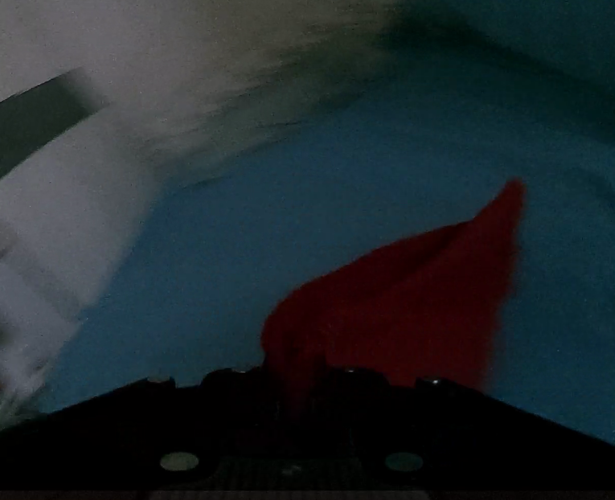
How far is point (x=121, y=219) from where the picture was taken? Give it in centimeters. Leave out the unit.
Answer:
150.1
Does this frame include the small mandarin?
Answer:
No
